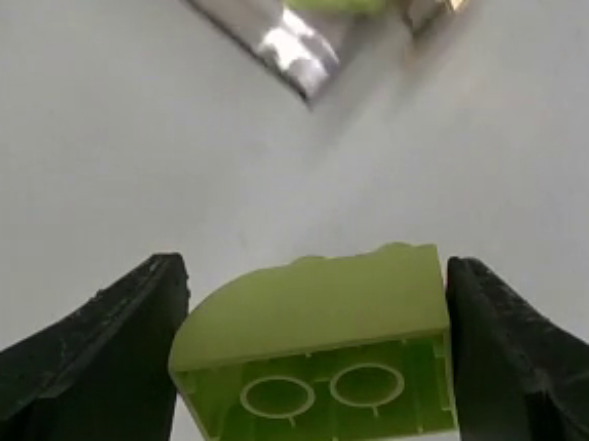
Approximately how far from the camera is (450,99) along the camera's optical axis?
261 millimetres

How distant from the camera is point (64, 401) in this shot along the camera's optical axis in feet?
0.296

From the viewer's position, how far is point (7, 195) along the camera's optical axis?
0.981 ft

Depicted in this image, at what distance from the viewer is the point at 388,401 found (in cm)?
14.5

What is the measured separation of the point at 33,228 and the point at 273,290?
178 mm

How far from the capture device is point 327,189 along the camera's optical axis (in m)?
0.276

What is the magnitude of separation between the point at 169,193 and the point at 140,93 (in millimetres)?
36

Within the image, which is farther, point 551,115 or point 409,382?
point 551,115

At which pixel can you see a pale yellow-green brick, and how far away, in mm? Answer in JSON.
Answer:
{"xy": [319, 380], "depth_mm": 142}

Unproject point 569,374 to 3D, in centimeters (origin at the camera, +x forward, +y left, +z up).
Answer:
(8.7, -3.0, -1.7)

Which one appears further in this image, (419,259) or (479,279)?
(419,259)

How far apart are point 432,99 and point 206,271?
101mm

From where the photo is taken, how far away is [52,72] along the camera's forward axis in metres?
0.284

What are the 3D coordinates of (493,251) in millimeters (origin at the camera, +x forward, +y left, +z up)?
(271, -68, -10)

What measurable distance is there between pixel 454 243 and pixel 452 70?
0.059 metres

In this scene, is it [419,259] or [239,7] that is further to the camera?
[239,7]

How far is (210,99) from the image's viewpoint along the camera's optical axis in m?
0.276

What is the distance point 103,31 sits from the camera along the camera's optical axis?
277 mm
